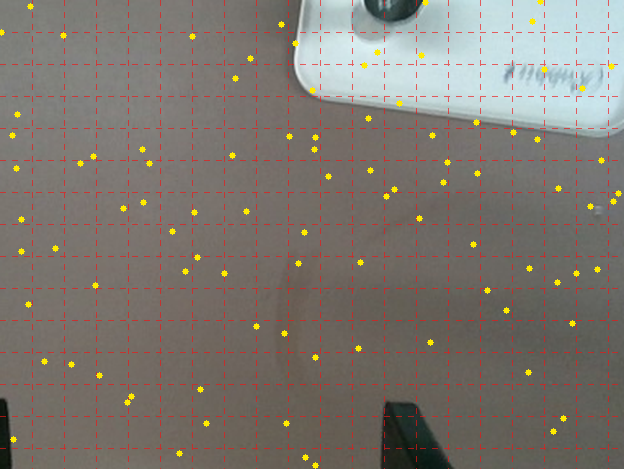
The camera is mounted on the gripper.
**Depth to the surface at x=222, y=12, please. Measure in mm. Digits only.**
568

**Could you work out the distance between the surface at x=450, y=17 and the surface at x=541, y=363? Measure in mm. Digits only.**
336

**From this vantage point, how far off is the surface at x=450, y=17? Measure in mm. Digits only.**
579

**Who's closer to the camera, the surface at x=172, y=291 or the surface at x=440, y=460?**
surface at x=440, y=460

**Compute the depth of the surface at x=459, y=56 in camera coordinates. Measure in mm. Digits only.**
584

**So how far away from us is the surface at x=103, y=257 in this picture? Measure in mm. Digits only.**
597

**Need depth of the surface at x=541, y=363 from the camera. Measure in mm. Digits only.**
635

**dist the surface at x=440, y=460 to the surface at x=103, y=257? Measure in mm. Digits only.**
520

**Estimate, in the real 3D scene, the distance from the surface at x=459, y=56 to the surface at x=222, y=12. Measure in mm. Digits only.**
219

